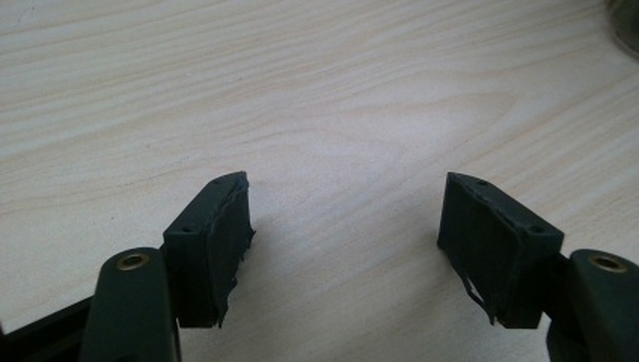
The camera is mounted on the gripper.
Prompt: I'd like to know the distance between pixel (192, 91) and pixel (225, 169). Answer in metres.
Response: 0.04 m

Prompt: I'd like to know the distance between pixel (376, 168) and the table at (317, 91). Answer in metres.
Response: 0.04 m

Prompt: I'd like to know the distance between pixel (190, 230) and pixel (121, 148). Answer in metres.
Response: 0.08 m

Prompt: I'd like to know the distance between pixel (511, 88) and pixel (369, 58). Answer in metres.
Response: 0.06 m

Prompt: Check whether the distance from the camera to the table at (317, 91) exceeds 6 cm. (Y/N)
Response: Y

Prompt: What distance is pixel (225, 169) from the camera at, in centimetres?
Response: 12 cm

